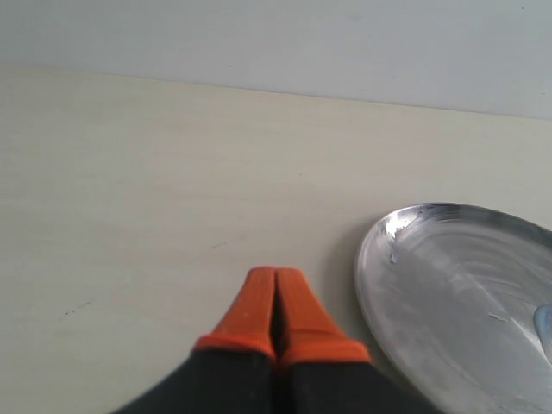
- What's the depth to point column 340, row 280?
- 35.9cm.
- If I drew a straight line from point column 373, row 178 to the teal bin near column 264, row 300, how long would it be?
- Not in view.
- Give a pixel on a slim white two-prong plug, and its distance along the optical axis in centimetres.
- Not in this picture.
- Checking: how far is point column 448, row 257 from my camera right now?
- 38.9cm.
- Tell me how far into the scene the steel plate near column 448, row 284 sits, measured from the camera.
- 36.2cm.
